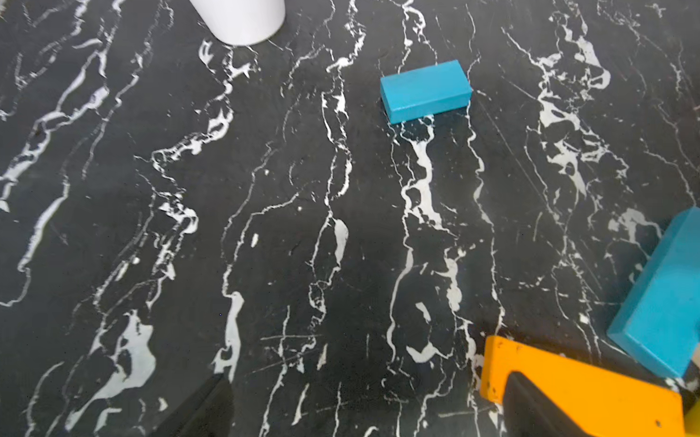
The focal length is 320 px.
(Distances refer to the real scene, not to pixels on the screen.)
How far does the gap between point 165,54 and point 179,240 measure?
16.3 centimetres

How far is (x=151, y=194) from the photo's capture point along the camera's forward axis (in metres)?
0.223

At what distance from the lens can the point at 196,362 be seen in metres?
0.180

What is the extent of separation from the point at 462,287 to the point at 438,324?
25 mm

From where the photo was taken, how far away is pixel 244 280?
0.195 meters

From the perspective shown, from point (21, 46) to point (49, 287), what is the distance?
226mm

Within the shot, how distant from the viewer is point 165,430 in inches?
3.05

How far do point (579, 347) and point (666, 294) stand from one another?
48 millimetres

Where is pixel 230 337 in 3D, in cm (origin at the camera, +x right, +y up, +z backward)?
(-6.7, -6.2, -18.3)

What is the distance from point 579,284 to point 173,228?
25.0 centimetres

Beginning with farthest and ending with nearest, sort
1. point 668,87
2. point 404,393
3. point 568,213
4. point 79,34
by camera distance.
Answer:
point 79,34
point 668,87
point 568,213
point 404,393

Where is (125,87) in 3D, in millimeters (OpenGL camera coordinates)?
(-179, 99, -261)

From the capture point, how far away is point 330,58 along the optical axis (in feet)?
0.836

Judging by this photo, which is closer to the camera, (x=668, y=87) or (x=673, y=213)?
(x=673, y=213)

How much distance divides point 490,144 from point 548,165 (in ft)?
0.130

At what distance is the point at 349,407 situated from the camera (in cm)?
16.5

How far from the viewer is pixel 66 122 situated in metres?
0.253

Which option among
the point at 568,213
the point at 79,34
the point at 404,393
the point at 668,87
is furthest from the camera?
the point at 79,34

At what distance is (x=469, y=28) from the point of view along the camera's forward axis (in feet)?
0.837

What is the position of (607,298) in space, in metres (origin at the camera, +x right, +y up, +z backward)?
(0.145, -0.042, -0.170)

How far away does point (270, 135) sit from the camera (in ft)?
0.762

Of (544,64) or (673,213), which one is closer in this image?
(673,213)

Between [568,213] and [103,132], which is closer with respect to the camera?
[568,213]
